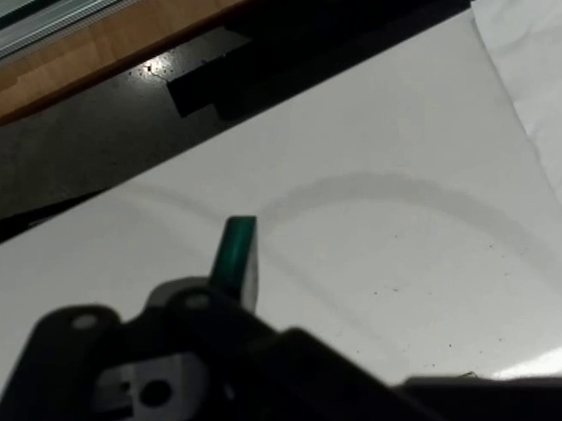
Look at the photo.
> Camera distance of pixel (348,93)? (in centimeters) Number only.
37.9
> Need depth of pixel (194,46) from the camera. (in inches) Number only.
50.2
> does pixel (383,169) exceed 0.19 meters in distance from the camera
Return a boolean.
True
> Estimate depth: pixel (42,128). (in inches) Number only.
54.4
